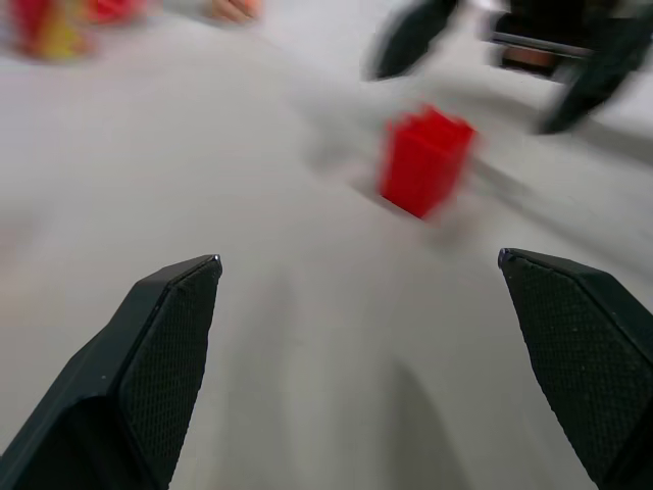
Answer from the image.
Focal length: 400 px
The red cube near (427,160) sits 179 millimeters from the camera.
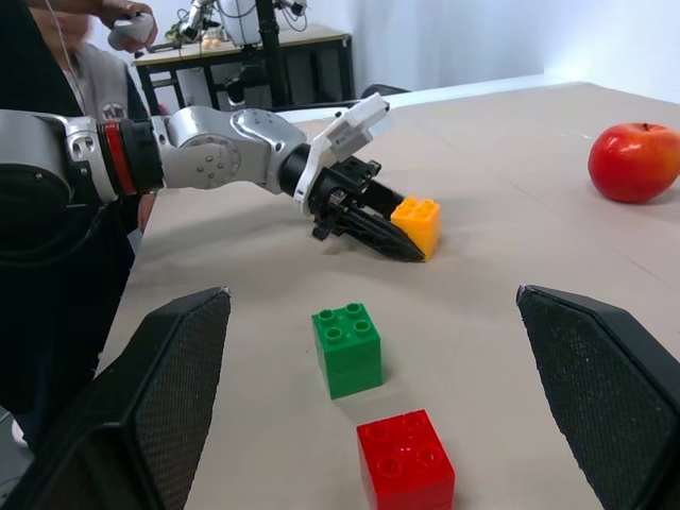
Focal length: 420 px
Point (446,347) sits 254 millimeters from the camera.
